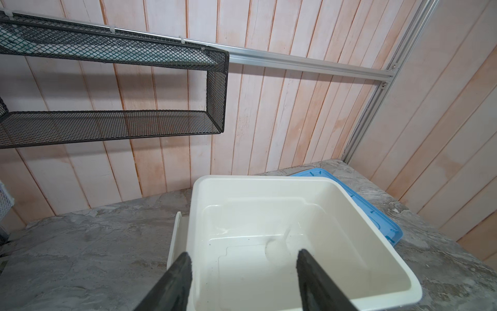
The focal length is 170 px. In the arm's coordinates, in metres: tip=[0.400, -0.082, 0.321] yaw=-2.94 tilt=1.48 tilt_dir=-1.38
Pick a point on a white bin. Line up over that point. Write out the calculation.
White bin: at (244, 210)
Going straight down, the gripper lands: below the image
Gap right in the image ≈ 0.032 m
Gap up in the image ≈ 0.234 m
Image right, in the arm's axes = (cos(yaw), sin(yaw)) = (cos(-2.94), sin(-2.94)) = (-0.980, -0.200)
Image up, in the arm's axes = (-sin(yaw), cos(yaw)) = (0.200, -0.980)
Move = gap right × image right + gap up × image up = 0.032 × (-0.980, -0.200) + 0.234 × (0.200, -0.980) = (0.015, -0.236) m
Target = tip + move = (0.400, -0.082) + (0.015, -0.236) = (0.415, -0.318) m
Length of the move = √(0.015² + (-0.236)²) = 0.236 m
Lined up to begin with (within 0.02 m)? 0.236 ≥ 0.02, so no
